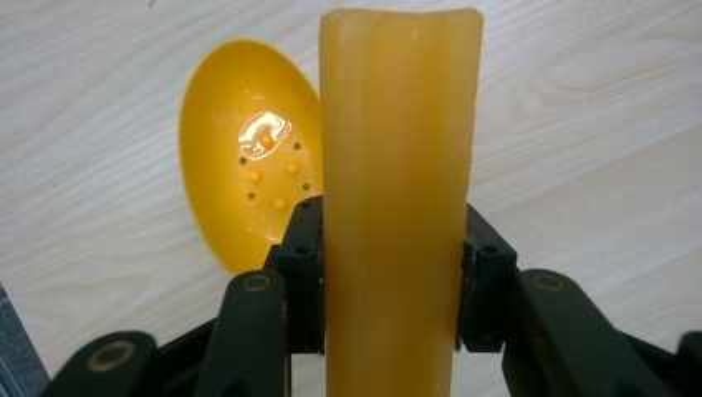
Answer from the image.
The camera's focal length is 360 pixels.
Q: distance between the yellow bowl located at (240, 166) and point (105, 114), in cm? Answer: 9.7 cm
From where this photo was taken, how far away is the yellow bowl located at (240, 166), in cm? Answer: 20.5 cm
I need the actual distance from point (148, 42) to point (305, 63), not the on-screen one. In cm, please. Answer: 9.8 cm
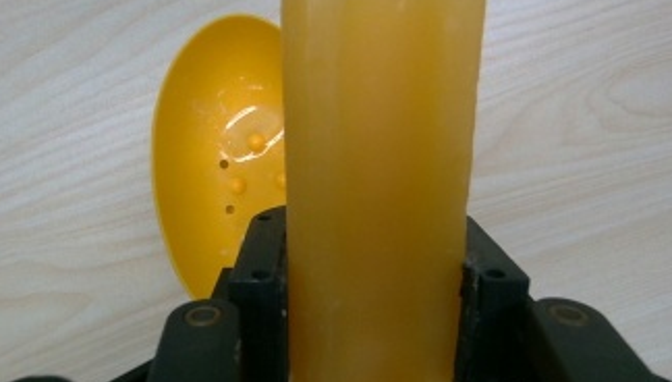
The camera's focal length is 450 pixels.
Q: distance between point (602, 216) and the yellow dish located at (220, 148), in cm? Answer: 20.7 cm
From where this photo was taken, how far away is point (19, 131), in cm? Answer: 21.6 cm
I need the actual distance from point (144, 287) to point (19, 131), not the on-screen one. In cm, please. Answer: 9.7 cm
